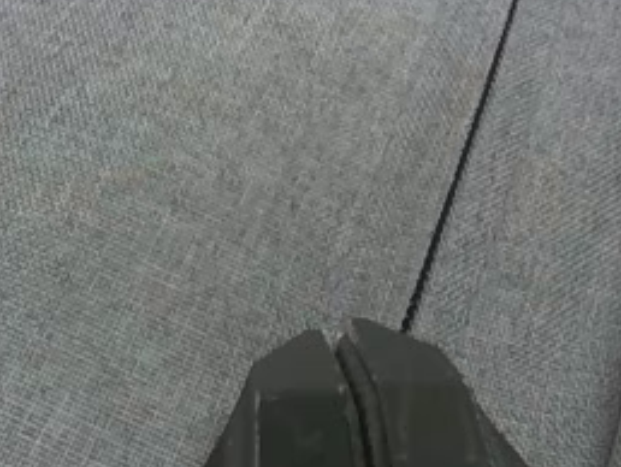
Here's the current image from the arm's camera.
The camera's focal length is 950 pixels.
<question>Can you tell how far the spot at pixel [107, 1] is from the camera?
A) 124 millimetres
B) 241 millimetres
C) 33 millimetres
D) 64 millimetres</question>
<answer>A</answer>
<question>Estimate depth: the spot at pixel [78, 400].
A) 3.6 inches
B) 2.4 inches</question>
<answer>A</answer>
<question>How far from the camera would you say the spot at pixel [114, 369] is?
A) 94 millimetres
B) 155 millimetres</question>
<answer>A</answer>
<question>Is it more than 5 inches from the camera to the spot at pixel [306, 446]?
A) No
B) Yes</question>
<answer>A</answer>
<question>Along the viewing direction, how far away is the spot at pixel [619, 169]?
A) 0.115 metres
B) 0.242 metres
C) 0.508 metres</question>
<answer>A</answer>
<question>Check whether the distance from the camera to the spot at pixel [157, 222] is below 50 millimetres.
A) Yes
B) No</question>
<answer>B</answer>
